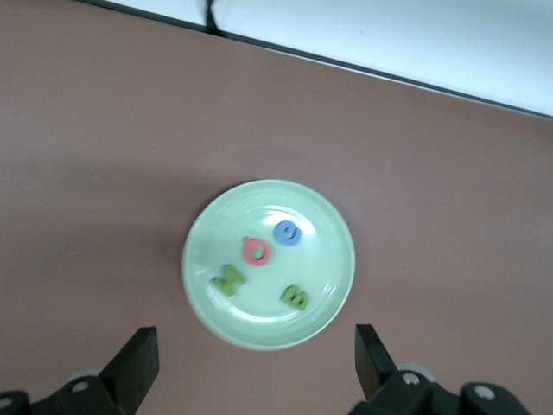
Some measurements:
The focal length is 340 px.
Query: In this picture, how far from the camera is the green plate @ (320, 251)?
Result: 408 mm, roughly.
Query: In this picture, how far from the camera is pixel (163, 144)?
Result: 392 mm, roughly.
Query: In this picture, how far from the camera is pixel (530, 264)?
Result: 443 mm, roughly.
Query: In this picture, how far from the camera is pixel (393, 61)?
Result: 414 mm, roughly.
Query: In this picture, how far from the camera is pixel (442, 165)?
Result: 426 mm, roughly.
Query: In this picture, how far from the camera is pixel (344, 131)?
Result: 412 mm, roughly.
